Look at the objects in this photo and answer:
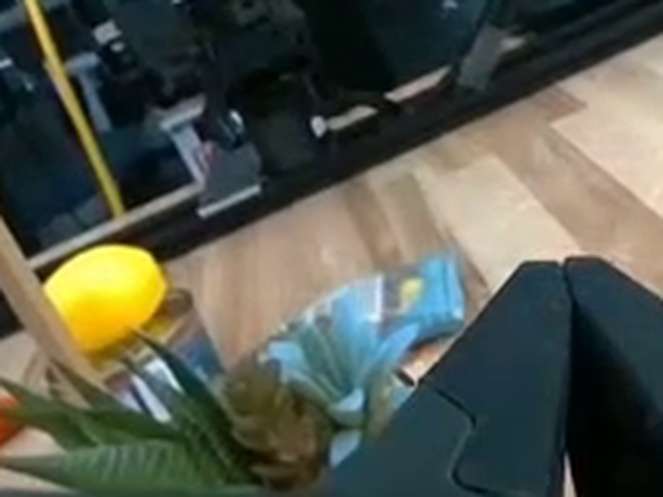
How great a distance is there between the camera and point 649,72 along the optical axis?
2.229 feet

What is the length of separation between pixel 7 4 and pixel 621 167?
85.4 cm

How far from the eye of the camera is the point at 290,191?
2.534 feet

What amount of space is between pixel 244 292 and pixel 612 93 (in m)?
0.287

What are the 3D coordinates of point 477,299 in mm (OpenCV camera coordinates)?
(77, 26, 516)

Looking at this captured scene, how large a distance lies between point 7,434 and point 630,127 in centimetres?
41.8

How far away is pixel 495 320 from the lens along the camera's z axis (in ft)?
0.284

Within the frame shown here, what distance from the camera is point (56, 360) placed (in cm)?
46.9

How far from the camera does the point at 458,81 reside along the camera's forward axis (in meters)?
0.771

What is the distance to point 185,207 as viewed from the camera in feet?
2.655

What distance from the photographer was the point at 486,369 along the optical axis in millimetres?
77

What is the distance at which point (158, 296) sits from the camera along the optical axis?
562 millimetres

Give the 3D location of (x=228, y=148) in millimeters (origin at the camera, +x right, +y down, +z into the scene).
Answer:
(-83, -85, 840)

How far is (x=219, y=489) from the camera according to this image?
12.33 inches

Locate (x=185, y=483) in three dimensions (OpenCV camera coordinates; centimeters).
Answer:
(-4.2, 6.8, 31.0)

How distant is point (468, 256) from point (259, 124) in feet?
0.814

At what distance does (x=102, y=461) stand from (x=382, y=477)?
258 millimetres
